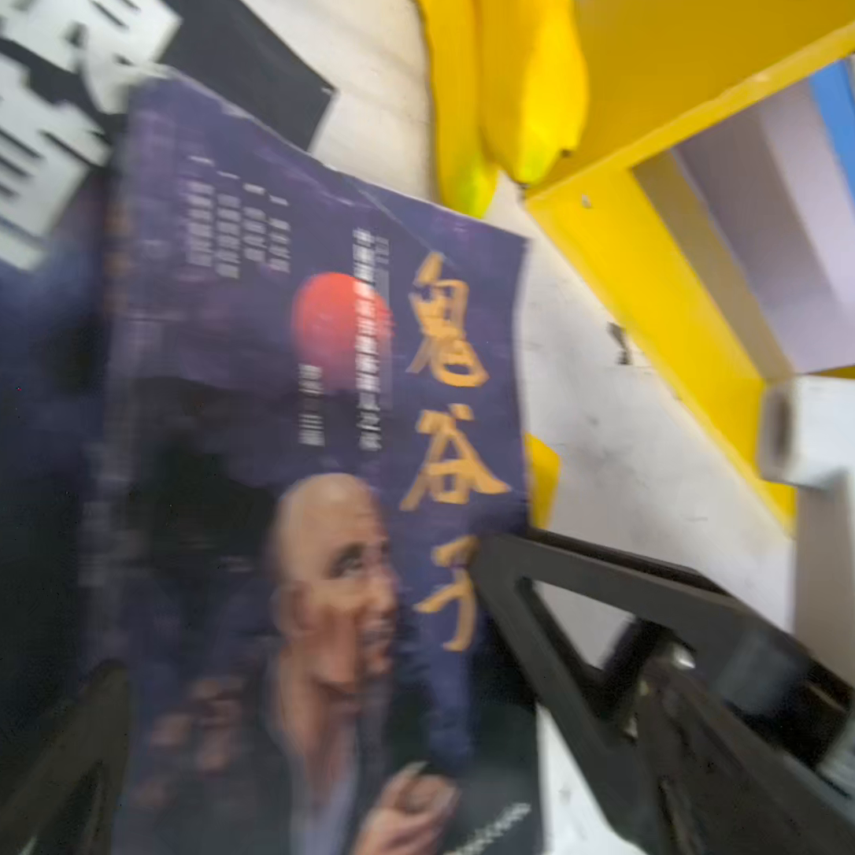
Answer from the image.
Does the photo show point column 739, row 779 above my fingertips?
No.
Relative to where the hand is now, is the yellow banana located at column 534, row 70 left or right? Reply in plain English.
Going by the photo, right.
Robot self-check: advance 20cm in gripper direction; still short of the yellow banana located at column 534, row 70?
No
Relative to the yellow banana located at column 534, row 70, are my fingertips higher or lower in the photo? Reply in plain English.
The fingertips are lower in the photo.
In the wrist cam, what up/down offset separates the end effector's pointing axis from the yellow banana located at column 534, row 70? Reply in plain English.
The yellow banana located at column 534, row 70 is 9.9cm up.
